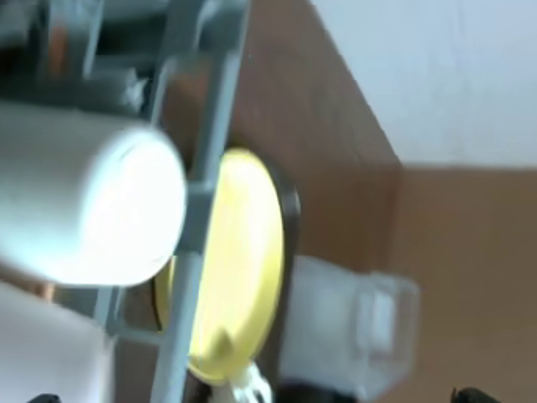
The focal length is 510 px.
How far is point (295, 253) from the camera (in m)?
0.596
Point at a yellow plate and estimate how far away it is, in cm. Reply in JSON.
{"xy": [243, 257], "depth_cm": 46.9}
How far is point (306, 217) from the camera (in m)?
0.618
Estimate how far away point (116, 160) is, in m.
0.165
